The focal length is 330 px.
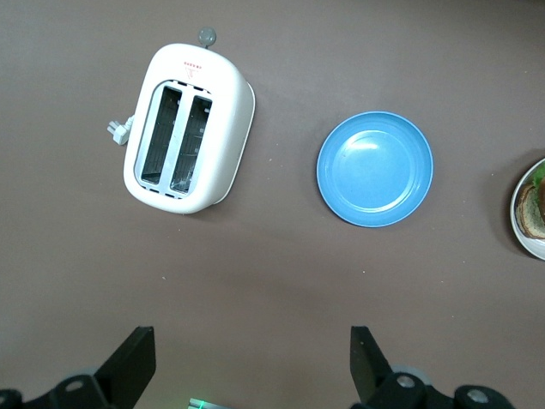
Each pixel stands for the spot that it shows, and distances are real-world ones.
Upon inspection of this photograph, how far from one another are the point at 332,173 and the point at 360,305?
0.256m

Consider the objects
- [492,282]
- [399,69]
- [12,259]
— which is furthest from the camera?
[12,259]

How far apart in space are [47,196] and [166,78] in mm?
379

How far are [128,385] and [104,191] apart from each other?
0.566 m

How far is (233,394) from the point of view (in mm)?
664

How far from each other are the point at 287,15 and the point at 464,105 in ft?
1.113

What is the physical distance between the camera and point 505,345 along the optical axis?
2.036 ft

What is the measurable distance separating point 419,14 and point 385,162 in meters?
0.251

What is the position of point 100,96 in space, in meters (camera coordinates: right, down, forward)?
(-0.307, -0.194, 0.595)

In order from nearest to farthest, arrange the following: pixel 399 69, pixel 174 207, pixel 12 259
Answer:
pixel 174 207, pixel 399 69, pixel 12 259

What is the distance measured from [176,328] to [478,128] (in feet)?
2.193

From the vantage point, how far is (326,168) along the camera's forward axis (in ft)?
1.895

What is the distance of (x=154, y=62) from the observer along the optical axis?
427mm

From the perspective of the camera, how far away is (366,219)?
58.6 centimetres

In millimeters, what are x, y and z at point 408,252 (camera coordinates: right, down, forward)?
(251, 88, 606)

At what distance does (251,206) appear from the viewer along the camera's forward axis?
1.998ft

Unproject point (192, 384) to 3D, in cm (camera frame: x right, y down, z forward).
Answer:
(-16.1, 36.4, 66.5)

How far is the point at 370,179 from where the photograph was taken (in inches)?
22.93

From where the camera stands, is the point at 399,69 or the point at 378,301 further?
the point at 378,301

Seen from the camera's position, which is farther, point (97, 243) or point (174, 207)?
point (97, 243)

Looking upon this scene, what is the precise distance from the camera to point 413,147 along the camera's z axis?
0.567 metres

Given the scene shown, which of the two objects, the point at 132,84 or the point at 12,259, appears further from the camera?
the point at 12,259

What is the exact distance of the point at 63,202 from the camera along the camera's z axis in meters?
0.626
